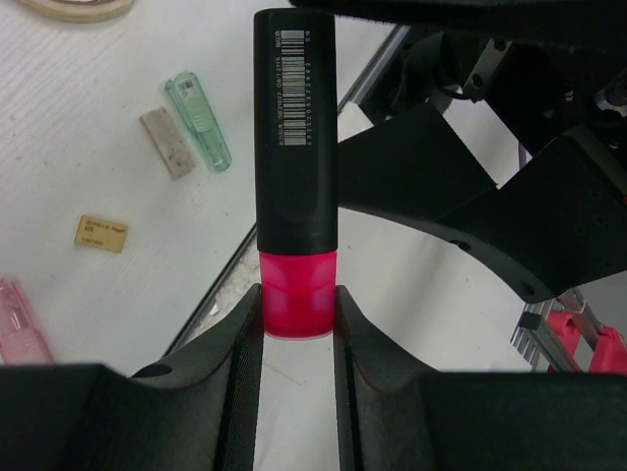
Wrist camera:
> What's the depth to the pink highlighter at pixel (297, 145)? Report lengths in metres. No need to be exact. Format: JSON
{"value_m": 0.12}
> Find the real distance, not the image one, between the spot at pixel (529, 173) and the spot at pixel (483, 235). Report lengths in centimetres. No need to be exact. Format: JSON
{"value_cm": 3}
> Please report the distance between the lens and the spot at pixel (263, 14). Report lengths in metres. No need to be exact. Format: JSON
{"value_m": 0.11}
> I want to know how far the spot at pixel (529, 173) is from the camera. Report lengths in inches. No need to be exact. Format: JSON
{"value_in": 6}
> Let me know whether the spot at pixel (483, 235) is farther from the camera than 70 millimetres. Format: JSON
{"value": true}
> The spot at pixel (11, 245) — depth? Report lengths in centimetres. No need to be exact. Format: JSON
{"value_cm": 28}
